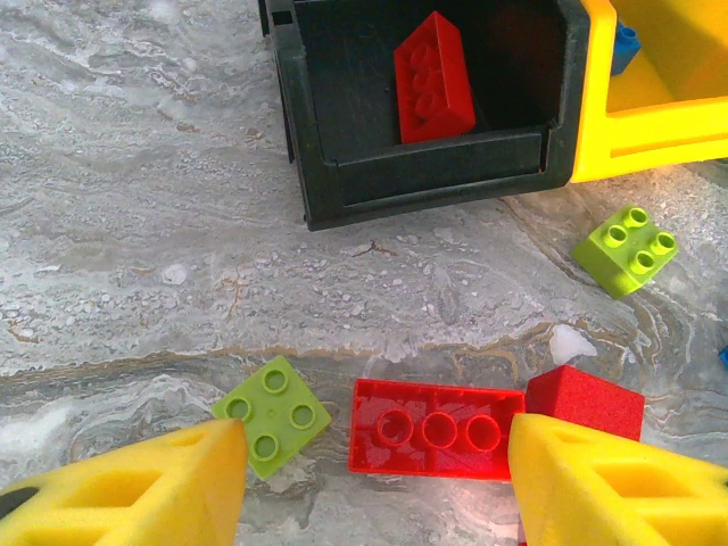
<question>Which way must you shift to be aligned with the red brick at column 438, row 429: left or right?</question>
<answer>right</answer>
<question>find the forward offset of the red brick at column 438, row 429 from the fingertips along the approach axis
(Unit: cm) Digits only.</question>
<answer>5.5</answer>
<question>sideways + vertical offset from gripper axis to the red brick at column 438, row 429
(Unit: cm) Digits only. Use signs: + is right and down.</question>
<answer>[2.4, 5.1]</answer>
